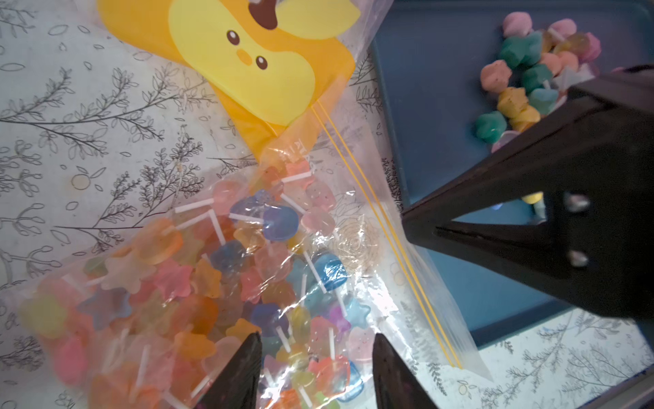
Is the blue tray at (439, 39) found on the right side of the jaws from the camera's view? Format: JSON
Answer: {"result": true}
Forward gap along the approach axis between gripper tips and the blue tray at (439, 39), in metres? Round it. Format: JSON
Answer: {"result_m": 0.17}
